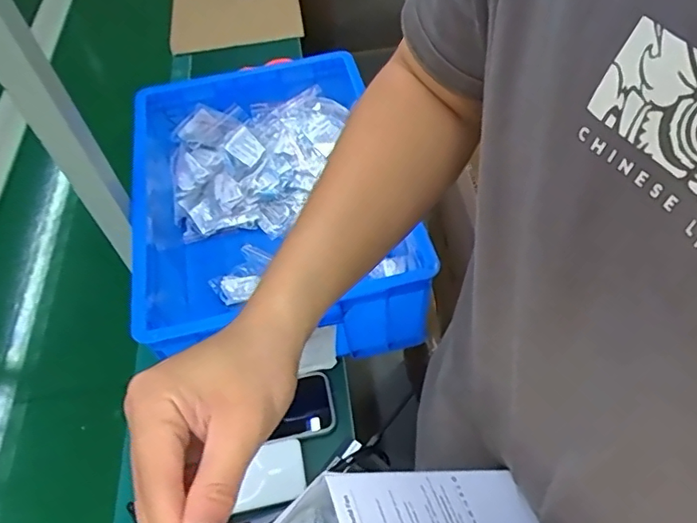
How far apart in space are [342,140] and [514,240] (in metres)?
0.175

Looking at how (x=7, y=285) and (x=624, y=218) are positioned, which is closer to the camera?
(x=624, y=218)

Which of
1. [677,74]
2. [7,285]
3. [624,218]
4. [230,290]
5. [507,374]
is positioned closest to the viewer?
[677,74]

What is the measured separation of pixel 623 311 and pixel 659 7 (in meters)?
0.111

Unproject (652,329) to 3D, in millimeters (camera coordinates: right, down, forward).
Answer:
(113, 25, 201)

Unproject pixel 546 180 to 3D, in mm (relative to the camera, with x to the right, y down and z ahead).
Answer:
(88, -36, 240)

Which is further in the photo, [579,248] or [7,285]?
[7,285]

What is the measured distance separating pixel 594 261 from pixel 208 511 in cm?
19.9

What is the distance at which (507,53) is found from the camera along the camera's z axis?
0.815ft

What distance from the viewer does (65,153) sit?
823 mm

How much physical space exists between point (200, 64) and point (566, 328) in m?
1.171

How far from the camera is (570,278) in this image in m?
0.240

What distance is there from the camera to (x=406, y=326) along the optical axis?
711 millimetres

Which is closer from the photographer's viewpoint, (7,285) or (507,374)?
(507,374)

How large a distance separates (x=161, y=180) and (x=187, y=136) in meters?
0.093

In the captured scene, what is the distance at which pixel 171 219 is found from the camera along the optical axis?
86.4 cm

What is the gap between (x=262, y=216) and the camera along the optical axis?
0.880 metres

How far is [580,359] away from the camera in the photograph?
239 millimetres

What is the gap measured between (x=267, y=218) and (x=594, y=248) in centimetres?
70.1

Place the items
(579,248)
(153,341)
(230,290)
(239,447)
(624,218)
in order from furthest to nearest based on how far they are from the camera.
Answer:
(230,290) → (153,341) → (239,447) → (579,248) → (624,218)

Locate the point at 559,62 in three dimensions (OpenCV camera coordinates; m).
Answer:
(0.086, -0.081, 0.220)

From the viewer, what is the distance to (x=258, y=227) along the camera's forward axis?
88.0cm

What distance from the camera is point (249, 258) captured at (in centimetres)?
80.4
